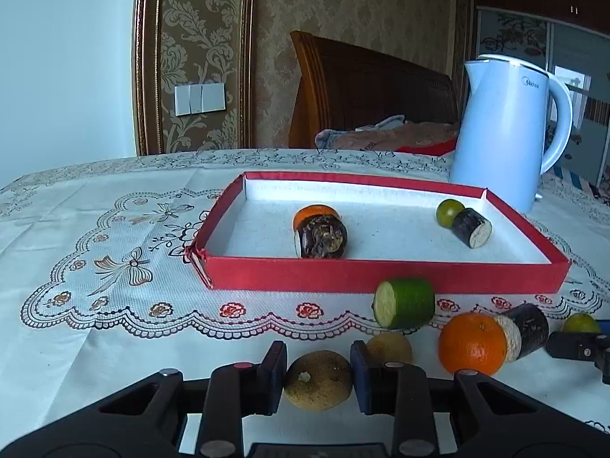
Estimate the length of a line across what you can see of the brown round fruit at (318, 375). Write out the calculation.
True size: about 2.6 cm
Opposite edges: (318, 350), (318, 412)
Size in the image = 412 - 350 = 62 px
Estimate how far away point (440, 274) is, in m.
0.240
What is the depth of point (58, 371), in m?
0.158
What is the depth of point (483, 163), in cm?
43.9
